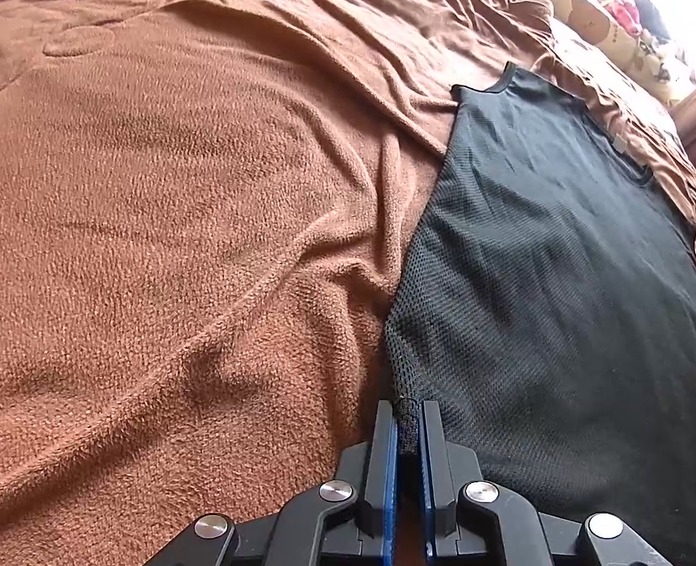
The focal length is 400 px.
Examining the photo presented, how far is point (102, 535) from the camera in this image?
3.18 inches

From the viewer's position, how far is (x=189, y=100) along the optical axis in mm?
190

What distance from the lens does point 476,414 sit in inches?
5.94

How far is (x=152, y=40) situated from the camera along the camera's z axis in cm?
21.1

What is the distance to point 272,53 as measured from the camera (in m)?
0.25

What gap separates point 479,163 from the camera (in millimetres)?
261

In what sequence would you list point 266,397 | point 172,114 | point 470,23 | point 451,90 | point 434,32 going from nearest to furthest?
1. point 266,397
2. point 172,114
3. point 451,90
4. point 434,32
5. point 470,23

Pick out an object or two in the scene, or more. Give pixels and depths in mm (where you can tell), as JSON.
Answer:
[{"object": "black mesh sleeveless shirt", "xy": [558, 312]}, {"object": "brown fleece blanket", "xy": [127, 221], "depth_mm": 143}]

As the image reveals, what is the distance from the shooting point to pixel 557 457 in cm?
15.4

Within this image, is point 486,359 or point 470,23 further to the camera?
point 470,23

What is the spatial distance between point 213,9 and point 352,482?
0.33m

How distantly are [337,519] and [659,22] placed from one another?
209.5 cm

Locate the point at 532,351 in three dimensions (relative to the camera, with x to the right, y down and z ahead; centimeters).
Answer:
(9.4, 3.5, 18.5)

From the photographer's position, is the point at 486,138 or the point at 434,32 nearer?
the point at 486,138

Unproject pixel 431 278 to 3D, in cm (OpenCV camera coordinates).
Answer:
(3.8, -0.2, 18.0)

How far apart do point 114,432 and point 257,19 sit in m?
0.29

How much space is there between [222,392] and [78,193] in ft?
0.35

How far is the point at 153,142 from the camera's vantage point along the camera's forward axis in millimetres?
169
